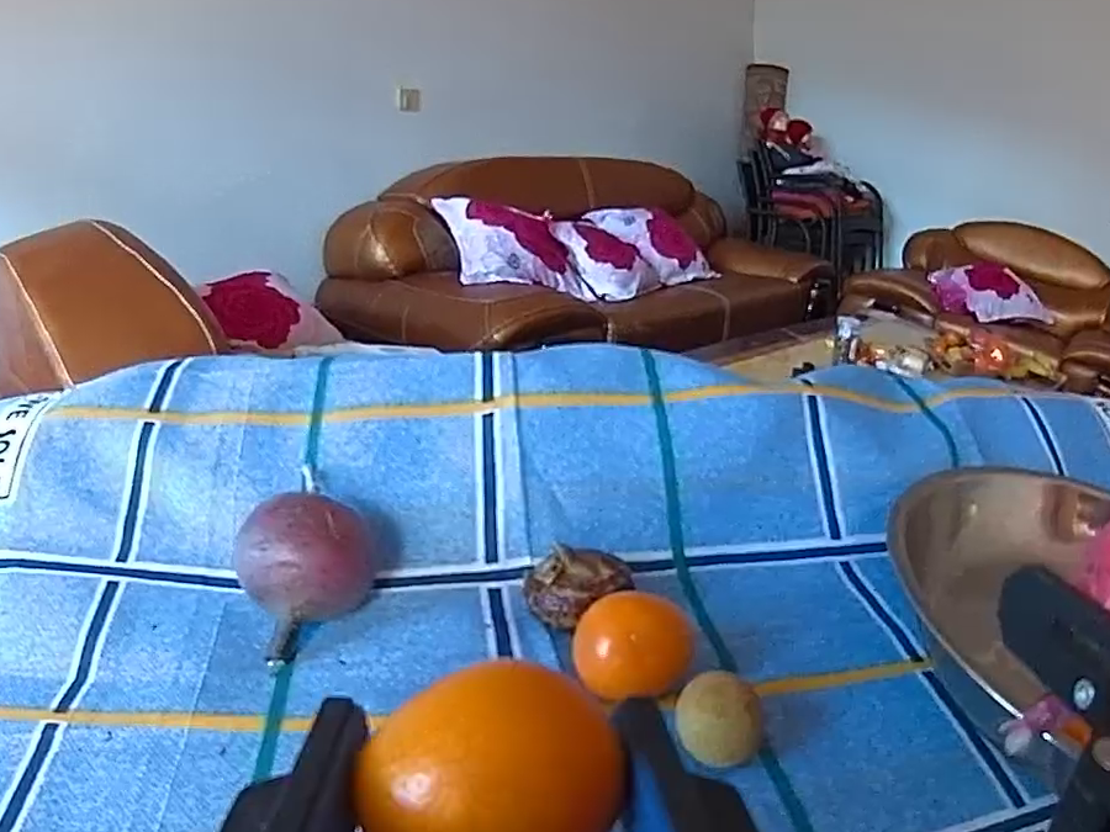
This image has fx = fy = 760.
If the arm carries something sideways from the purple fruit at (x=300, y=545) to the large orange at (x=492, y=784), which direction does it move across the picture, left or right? right
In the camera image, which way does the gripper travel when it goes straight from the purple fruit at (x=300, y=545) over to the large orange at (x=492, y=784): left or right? right
